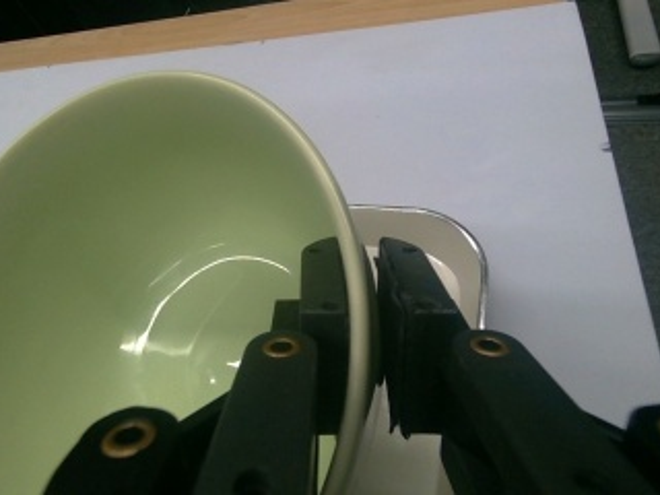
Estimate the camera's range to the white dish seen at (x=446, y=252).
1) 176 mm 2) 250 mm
1)
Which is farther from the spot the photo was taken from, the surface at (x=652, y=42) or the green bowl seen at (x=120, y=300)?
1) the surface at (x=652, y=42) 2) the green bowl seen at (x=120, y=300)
1)
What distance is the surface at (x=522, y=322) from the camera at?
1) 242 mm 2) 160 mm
2)
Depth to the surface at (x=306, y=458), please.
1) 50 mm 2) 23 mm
1)
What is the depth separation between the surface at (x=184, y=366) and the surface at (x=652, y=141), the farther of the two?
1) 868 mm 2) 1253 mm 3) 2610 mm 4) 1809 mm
1)
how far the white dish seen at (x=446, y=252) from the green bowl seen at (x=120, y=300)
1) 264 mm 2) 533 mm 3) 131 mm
3)
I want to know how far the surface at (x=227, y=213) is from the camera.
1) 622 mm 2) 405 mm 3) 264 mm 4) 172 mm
4)
